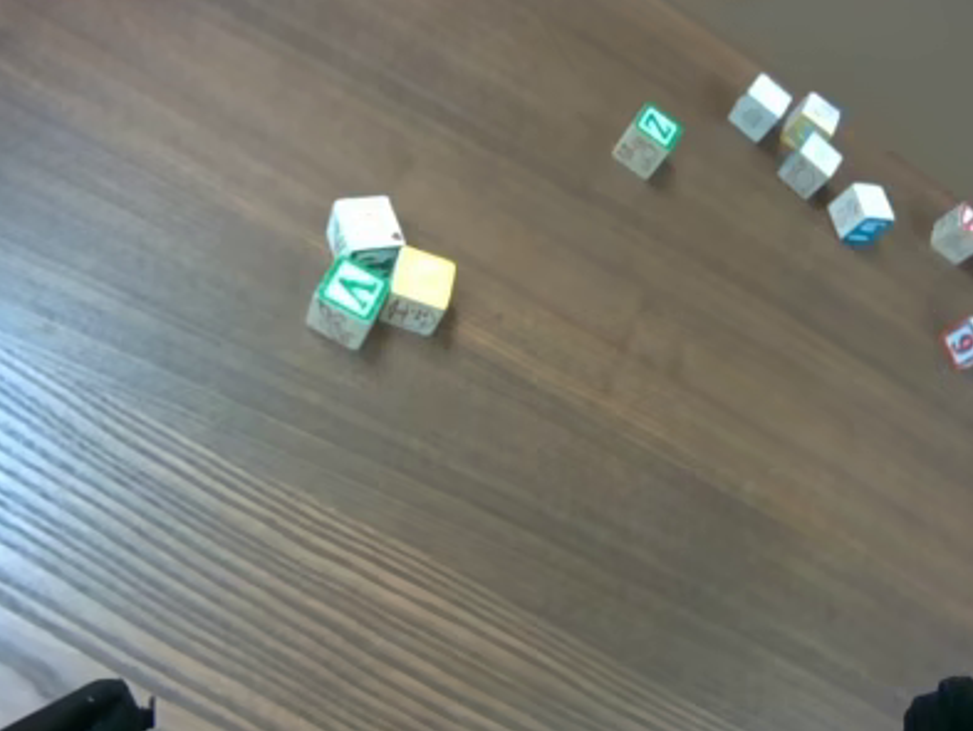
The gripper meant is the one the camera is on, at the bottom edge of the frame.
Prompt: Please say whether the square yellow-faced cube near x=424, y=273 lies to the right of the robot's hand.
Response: No.

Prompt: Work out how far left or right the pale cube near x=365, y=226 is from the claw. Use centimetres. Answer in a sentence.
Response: The horizontal offset in the image from the tool tip to the pale cube near x=365, y=226 is 8.9 cm left.

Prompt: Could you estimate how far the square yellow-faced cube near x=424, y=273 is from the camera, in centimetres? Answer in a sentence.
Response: Measured from the camera, the square yellow-faced cube near x=424, y=273 is 41.4 cm away.

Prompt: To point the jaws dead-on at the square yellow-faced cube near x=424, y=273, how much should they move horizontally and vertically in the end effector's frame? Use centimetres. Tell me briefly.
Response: Move the gripper 5.9 cm left and 3.3 cm down.

